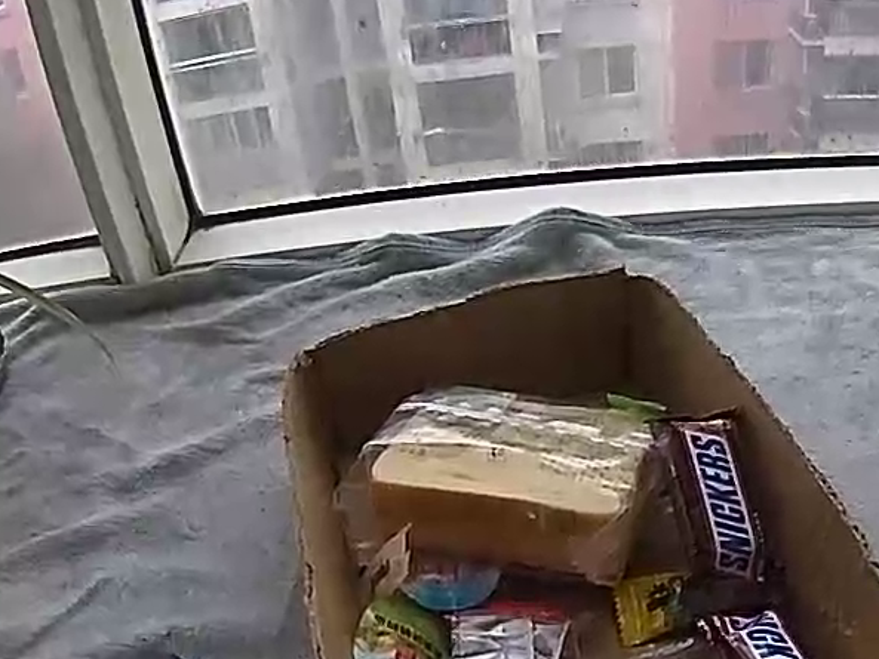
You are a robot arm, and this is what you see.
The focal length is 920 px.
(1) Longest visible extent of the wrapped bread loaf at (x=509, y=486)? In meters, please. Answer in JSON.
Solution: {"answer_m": 0.114}
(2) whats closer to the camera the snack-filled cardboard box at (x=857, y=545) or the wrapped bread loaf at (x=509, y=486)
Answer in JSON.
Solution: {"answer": "snack-filled cardboard box"}
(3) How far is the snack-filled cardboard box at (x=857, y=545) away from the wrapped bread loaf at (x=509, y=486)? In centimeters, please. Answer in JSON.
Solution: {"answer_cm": 12.5}
